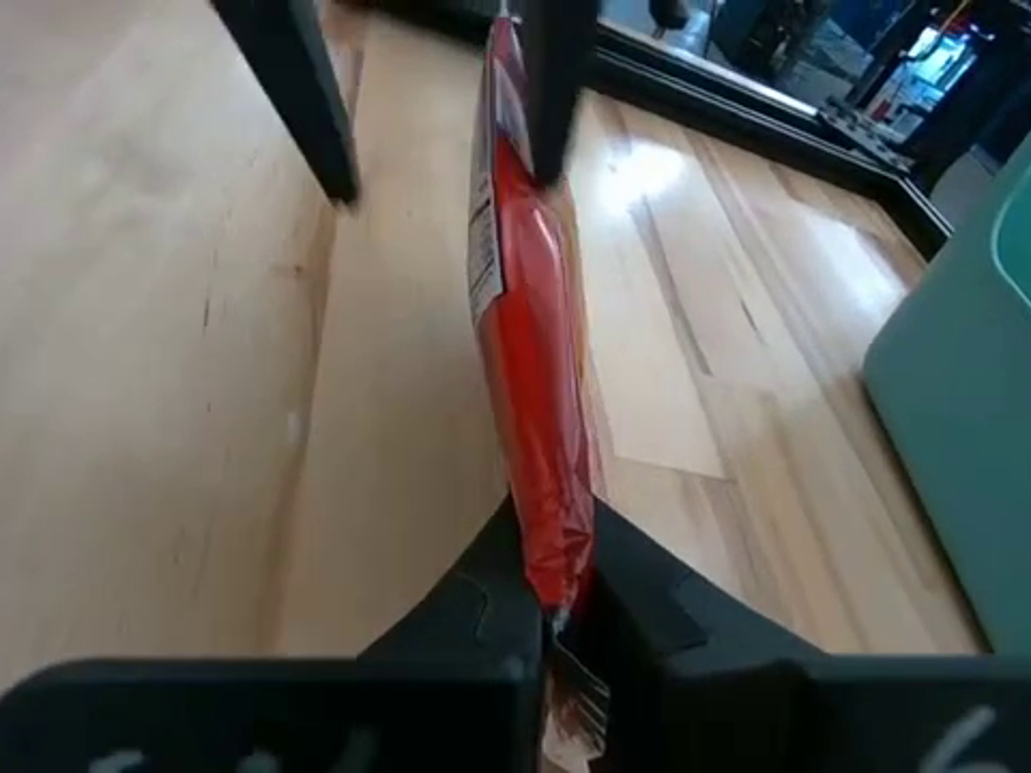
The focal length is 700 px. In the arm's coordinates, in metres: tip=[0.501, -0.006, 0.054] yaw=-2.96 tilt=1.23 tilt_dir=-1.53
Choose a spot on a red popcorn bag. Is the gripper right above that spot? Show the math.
Red popcorn bag: at (527, 409)
Going straight down, the gripper lands at: (439, 672)
Gap right in the image ≈ -0.015 m (measured in the arm's xy plane; from this camera angle, the point appears right of the landing spot)
Gap up in the image ≈ -0.002 m
Image right, in the arm's axes = (cos(yaw), sin(yaw)) = (cos(-2.96), sin(-2.96)) = (-0.984, -0.181)
Image up, in the arm's axes = (-sin(yaw), cos(yaw)) = (0.181, -0.984)
Move = gap right × image right + gap up × image up = -0.015 × (-0.984, -0.181) + (-0.002) × (0.181, -0.984) = (0.014, 0.005) m
New position = tip + move = (0.501, -0.006) + (0.014, 0.005) = (0.515, -0.001) m
Distance to move = √(0.014² + 0.005²) = 0.015 m
Lined up (within 0.02 m)? 0.015 < 0.02, so yes
